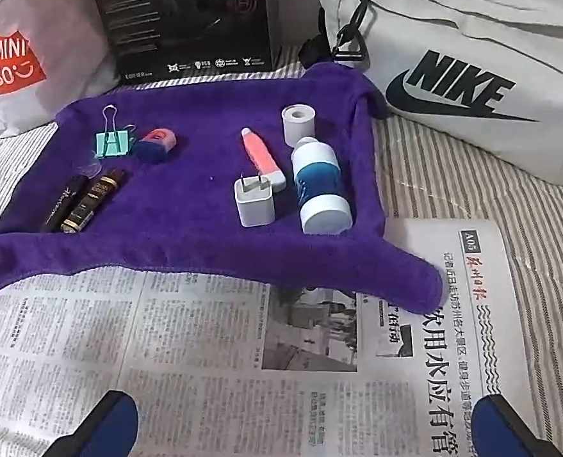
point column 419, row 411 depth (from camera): 0.204 m
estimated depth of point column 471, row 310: 0.239 m
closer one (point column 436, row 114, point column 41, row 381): Point column 41, row 381
